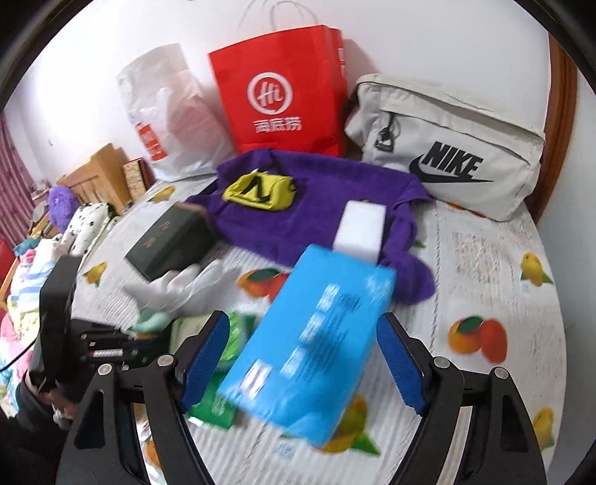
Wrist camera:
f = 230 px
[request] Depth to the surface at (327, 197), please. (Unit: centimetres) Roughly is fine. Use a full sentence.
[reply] From the lens, the surface at (327, 197) is about 35 cm away.
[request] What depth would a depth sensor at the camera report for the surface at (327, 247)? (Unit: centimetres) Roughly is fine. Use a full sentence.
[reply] The z-distance from the camera to the surface at (327, 247) is 28 cm.
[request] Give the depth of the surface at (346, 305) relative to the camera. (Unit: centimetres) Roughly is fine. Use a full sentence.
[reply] The distance from the camera to the surface at (346, 305) is 17 cm.
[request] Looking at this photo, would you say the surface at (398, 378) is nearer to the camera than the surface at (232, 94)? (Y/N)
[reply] Y
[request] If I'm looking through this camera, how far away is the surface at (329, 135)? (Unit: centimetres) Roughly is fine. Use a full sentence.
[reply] The estimated depth of the surface at (329, 135) from the camera is 37 cm.
